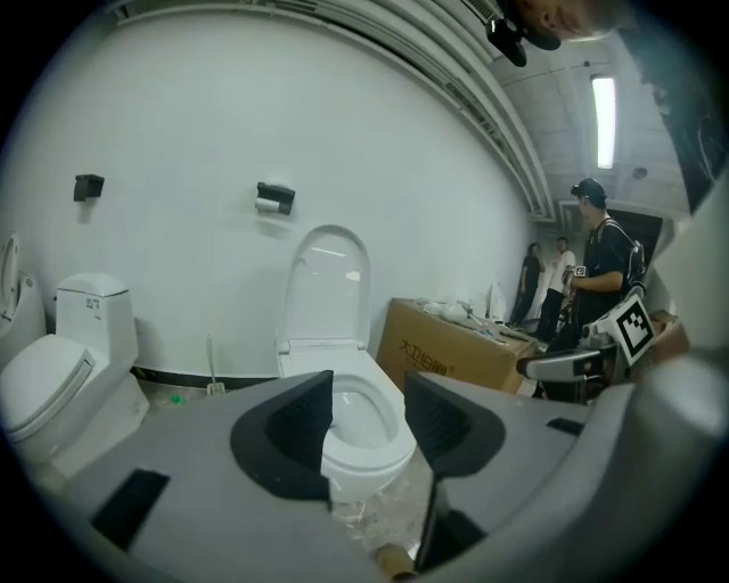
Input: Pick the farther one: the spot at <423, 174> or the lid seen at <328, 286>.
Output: spot at <423, 174>
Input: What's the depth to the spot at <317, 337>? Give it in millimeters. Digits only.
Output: 695
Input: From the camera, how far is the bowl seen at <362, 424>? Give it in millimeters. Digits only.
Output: 561
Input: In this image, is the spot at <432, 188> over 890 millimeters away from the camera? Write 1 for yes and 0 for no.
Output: 1
